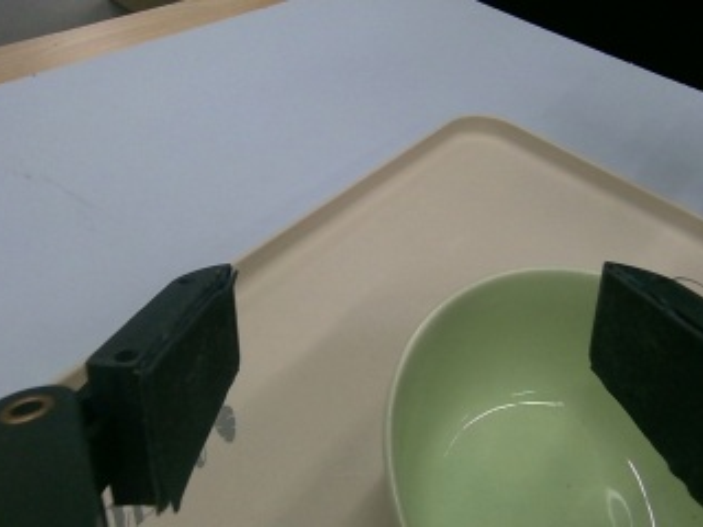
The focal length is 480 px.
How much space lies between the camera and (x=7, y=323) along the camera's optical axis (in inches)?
7.62

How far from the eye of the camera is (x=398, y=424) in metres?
0.127

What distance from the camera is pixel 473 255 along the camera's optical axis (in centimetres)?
24.1

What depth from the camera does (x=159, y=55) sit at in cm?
34.4

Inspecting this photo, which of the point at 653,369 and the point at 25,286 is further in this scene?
the point at 25,286

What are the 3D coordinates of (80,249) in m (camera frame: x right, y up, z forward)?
(-0.125, 0.007, 0.222)

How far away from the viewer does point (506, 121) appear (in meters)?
0.308

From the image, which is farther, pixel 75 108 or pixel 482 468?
pixel 75 108

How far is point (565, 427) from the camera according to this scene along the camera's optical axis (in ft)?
0.578

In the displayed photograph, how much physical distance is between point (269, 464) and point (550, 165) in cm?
24.2

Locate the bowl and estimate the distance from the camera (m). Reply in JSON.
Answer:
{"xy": [515, 420], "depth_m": 0.181}

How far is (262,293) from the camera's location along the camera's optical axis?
0.698 feet

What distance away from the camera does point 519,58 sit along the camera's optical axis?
1.333 ft

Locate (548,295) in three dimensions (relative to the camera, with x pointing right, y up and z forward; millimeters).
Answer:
(64, -10, 154)

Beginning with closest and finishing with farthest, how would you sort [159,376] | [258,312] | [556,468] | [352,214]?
[159,376], [556,468], [258,312], [352,214]

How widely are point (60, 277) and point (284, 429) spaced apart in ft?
0.401

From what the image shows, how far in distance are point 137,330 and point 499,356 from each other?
12.8cm

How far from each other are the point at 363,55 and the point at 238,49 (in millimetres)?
97
